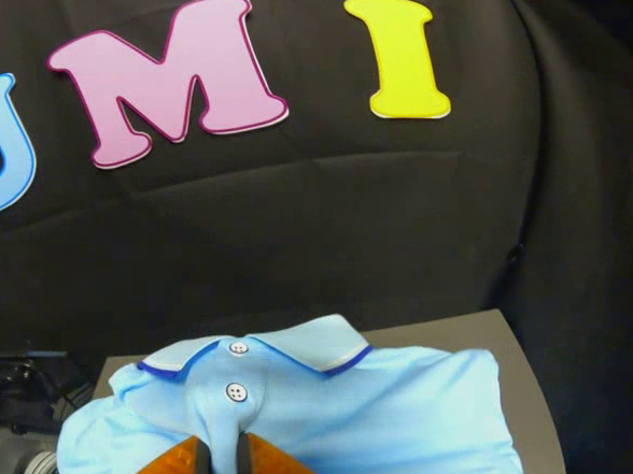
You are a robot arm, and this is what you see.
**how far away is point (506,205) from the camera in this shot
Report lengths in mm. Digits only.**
756

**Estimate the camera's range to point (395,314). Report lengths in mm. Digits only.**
860

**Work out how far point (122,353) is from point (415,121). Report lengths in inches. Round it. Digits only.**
37

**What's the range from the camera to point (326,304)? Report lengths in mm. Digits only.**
795

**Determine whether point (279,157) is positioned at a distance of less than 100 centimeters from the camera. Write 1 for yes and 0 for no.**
1

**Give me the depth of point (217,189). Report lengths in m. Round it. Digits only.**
0.60

